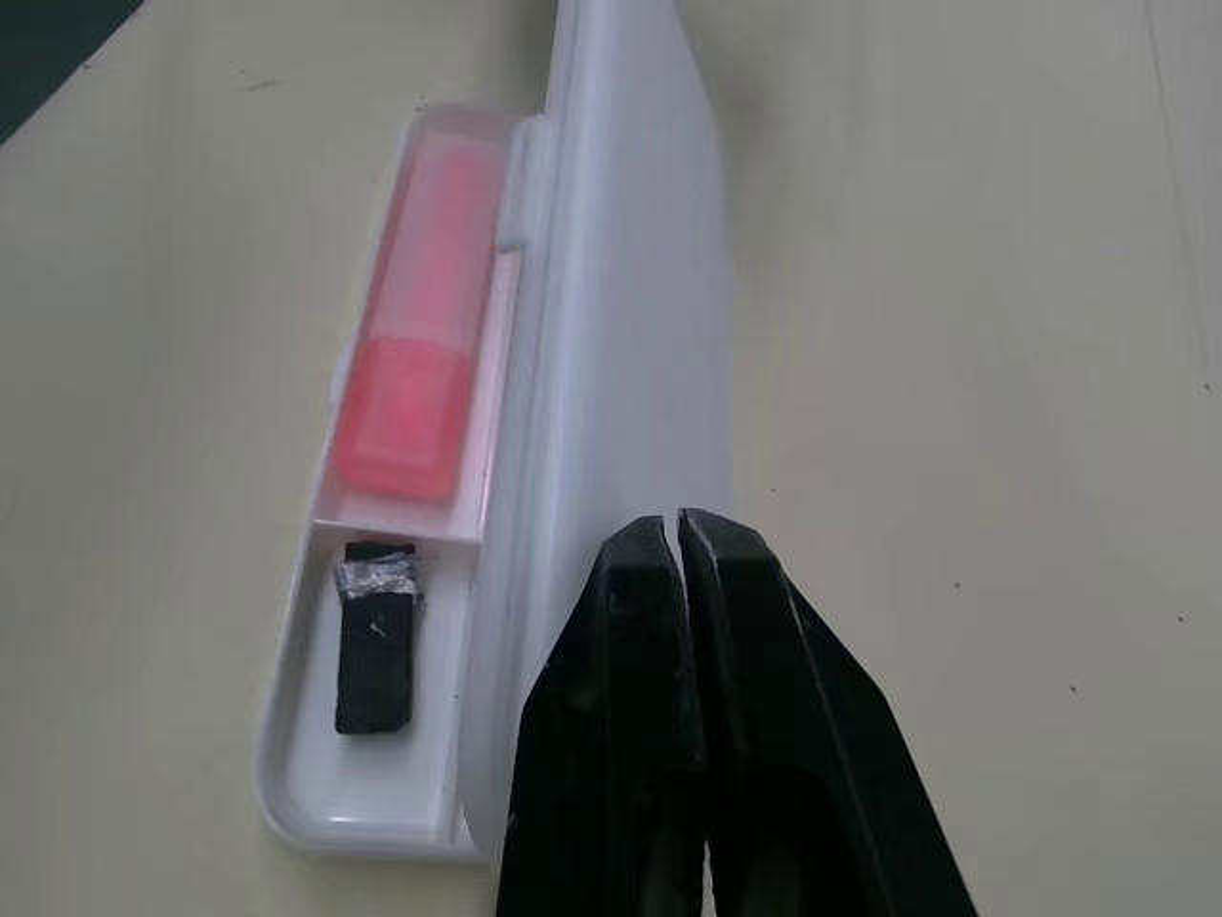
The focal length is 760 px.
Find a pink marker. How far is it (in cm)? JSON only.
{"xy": [401, 434], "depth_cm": 17.2}
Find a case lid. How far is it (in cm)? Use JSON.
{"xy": [617, 390], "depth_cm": 11.4}
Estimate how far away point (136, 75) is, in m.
0.207
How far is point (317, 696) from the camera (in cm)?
15.3
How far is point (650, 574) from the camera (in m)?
0.073
